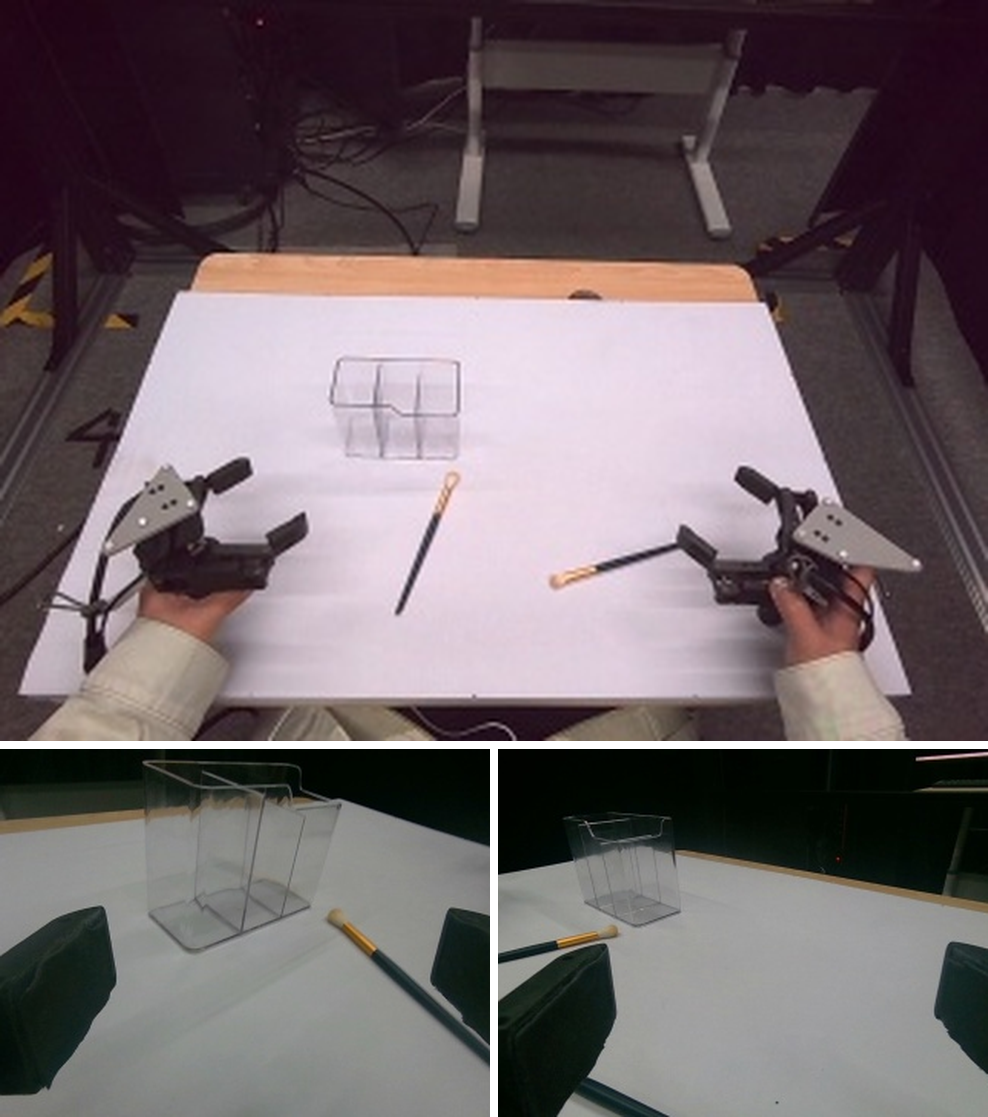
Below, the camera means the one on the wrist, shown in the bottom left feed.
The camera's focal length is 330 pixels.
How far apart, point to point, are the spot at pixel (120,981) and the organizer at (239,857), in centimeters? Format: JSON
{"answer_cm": 9.8}
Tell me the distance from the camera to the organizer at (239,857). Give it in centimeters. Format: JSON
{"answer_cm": 19.5}
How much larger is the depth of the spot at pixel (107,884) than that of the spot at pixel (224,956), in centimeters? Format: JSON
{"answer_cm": 5.7}
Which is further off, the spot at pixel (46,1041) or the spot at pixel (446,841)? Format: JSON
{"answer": "spot at pixel (446,841)"}
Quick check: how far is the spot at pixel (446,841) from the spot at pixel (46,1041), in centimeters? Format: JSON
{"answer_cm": 61.6}
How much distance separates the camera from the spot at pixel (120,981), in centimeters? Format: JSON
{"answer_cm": 18.5}
